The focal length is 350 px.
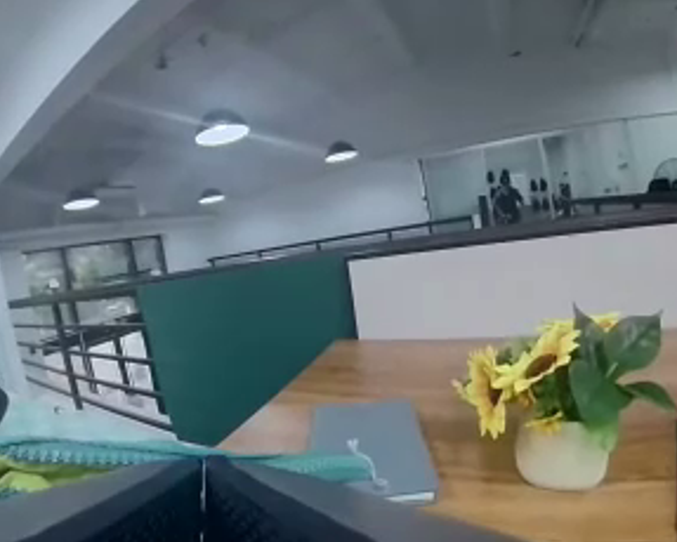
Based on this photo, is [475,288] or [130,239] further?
[130,239]

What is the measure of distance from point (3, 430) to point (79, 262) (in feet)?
16.280

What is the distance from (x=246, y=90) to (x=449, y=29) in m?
2.627

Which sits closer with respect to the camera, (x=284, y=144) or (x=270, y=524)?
(x=270, y=524)

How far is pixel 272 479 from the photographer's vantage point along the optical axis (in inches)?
3.14

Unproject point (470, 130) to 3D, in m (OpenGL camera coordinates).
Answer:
(2.028, 2.030, -5.347)

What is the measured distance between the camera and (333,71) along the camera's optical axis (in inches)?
173.13

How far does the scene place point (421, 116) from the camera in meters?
5.446

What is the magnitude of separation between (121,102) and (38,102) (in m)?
1.961

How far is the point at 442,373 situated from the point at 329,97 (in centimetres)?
497.3

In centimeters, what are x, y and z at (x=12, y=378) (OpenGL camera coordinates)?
(-252.1, -89.4, -196.7)

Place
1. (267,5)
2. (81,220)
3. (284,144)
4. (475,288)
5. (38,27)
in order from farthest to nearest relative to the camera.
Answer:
(284,144)
(81,220)
(267,5)
(38,27)
(475,288)

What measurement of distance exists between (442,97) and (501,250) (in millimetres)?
5276

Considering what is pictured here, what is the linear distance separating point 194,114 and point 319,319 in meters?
4.030

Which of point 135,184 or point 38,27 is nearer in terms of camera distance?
point 38,27

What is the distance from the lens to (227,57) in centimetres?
339.8

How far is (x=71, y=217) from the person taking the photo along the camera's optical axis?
12.605 feet

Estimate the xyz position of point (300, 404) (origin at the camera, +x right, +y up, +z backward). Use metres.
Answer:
(-0.057, -0.232, -0.605)

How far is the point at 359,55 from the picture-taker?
4.259m

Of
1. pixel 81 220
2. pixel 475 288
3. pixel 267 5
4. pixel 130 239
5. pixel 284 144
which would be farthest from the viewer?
pixel 284 144

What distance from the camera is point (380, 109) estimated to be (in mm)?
5504

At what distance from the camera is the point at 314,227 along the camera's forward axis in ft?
19.261

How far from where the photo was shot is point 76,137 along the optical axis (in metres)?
3.233
